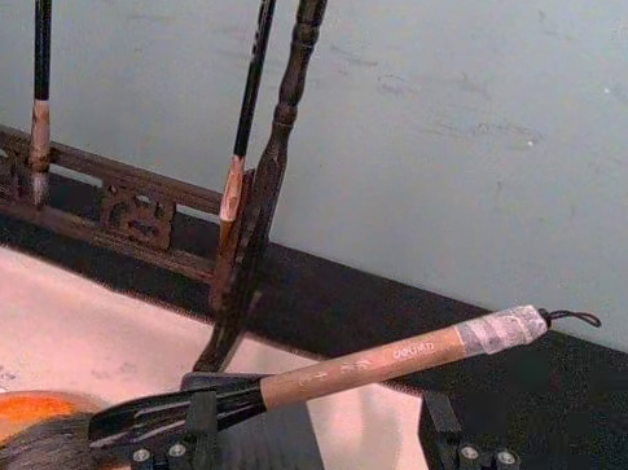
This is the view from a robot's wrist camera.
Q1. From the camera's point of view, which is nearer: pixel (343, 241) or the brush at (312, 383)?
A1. The brush at (312, 383).

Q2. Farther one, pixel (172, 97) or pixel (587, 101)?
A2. Pixel (172, 97).

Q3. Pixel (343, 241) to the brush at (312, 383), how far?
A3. 29.1 cm.

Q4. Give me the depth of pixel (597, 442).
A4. 34.9 cm.

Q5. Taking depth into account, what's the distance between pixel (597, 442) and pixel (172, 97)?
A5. 43.5 cm.

